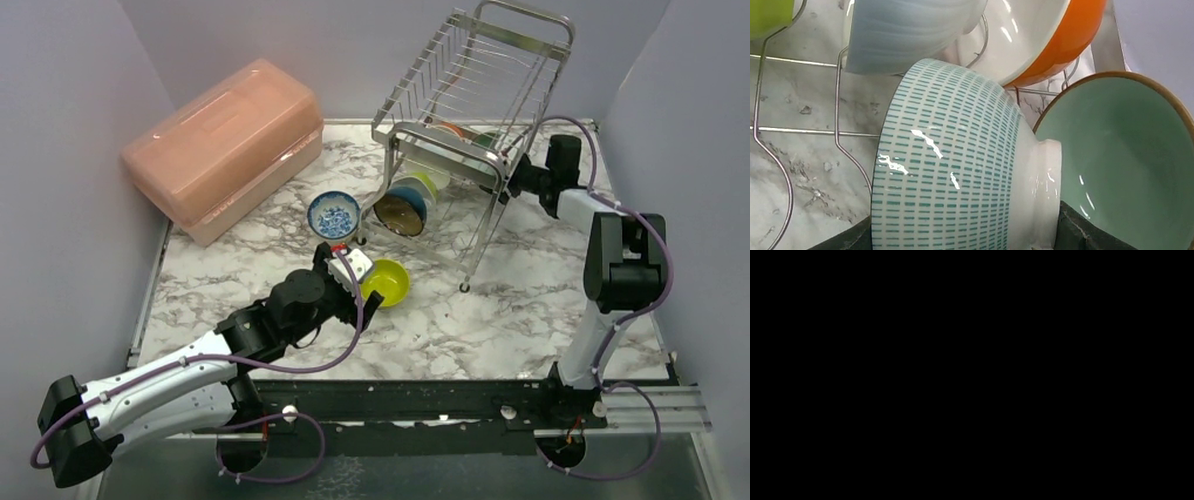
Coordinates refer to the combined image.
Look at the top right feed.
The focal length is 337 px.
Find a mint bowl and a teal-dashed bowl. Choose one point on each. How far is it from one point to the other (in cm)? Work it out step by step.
Mint bowl: at (1128, 172), depth ≈ 19.3 cm
Teal-dashed bowl: at (949, 189), depth ≈ 10.4 cm
Difference in the image plane ≈ 9.1 cm
Depth difference = 19.3 - 10.4 = 8.9 cm
Distance = √(difference in the image plane² + depth difference²) = √(9.1² + 8.9²) = 12.7 cm
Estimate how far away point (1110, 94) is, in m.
0.18
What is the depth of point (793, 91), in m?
0.22
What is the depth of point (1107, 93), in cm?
18.0
